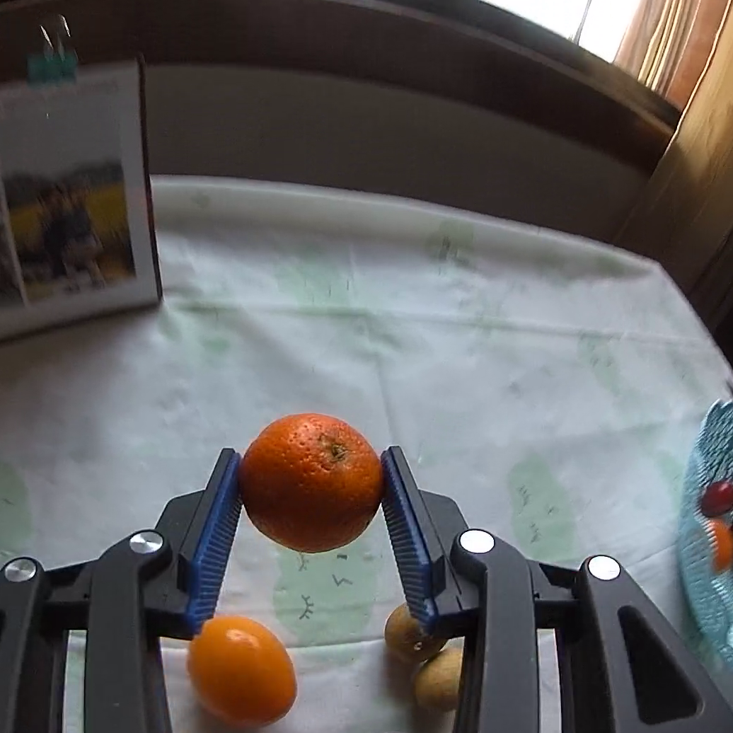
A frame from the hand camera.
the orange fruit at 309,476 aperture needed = 3.7 cm
